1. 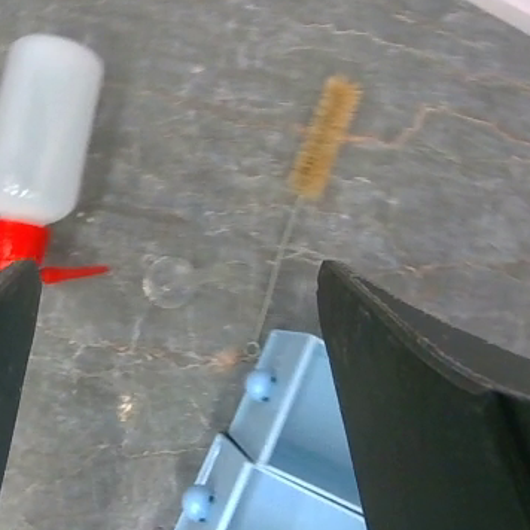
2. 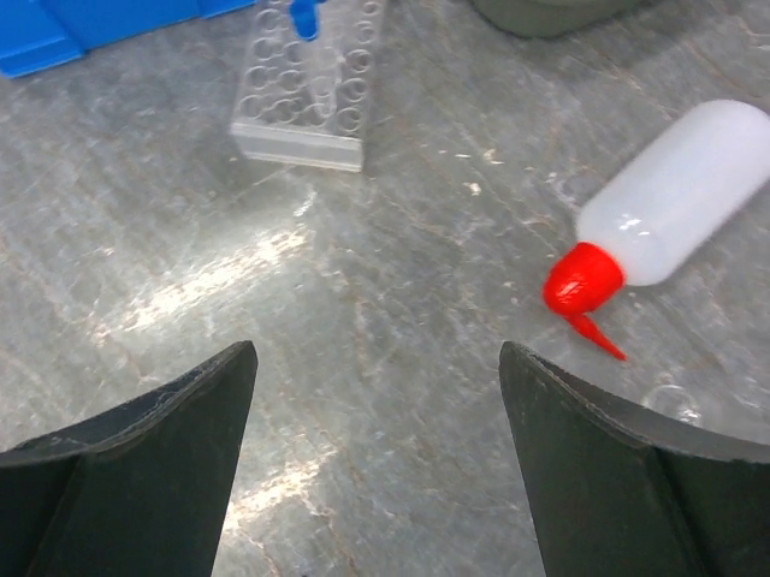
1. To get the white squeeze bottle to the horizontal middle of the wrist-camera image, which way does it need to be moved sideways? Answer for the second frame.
Left.
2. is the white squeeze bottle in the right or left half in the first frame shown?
Left.
